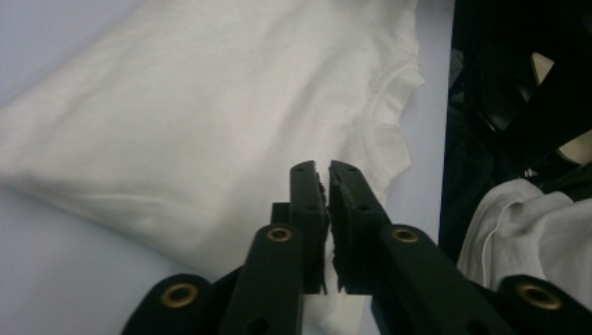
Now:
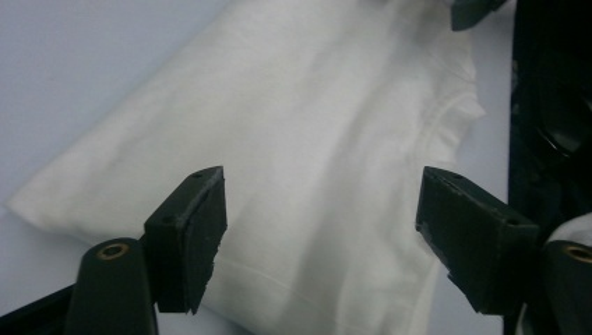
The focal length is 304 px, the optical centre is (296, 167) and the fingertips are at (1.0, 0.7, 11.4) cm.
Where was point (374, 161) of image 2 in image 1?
[325, 122]
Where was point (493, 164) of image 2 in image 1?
[432, 129]
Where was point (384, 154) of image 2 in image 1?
[334, 116]
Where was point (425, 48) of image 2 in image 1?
[373, 23]
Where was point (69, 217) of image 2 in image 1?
[18, 166]
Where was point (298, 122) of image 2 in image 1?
[253, 84]
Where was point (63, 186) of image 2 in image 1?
[11, 136]
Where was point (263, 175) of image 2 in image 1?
[219, 130]
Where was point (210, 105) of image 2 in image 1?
[164, 65]
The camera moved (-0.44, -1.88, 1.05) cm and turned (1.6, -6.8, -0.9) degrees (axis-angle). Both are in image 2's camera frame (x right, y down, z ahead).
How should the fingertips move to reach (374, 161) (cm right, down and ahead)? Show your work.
In image 1: (325, 122)
Lens distortion: small
With the camera's turn undone = (325, 122) rotated by (-1.6, 6.8, 0.9) degrees = (362, 131)
Shift in y = 131 - 161 = -30 px
Pixels from centre = 131 - 167 = -36 px
Depth = (focal length * move down - pixels from centre * move ahead) / shift = (304 * (-1.88) - (-36) * 1.05) / (-30) = (-571.52 - (-37.8)) / (-30) = -533.72 / (-30) = 17.8 cm
Right of the camera = (x - centre x) * depth / focal length = (374 - 296) * 17.8 / 304 = 4.6 cm
Down from the camera = (y - centre y) * depth / focal length = (161 - 167) * 17.8 / 304 = -0.4 cm
Offset = (right, down, depth) - fingertips = (4.6, -0.4, 17.8) - (1.0, 0.7, 11.4) = (3.6, -1.1, 6.4) cm
Is that point where the fingertips would close? no
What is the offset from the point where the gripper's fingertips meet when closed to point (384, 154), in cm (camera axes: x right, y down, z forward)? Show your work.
In image 1: (334, 116)
Lens distortion: small
With the camera's turn undone = (334, 116) rotated by (-1.6, 6.8, 0.9) degrees = (372, 125)
Shift in y = 125 - 154 = -29 px
Pixels from centre = 125 - 167 = -42 px
Depth = (focal length * move down - pixels from centre * move ahead) / shift = (304 * (-1.88) - (-42) * 1.05) / (-29) = (-571.52 - (-44.1)) / (-29) = -527.42 / (-29) = 18.2 cm
Right of the camera = (x - centre x) * depth / focal length = (384 - 296) * 18.2 / 304 = 5.3 cm
Down from the camera = (y - centre y) * depth / focal length = (154 - 167) * 18.2 / 304 = -0.8 cm
Offset = (right, down, depth) - fingertips = (5.3, -0.8, 18.2) - (1.0, 0.7, 11.4) = (4.3, -1.5, 6.8) cm
Is that point where the fingertips would close? no
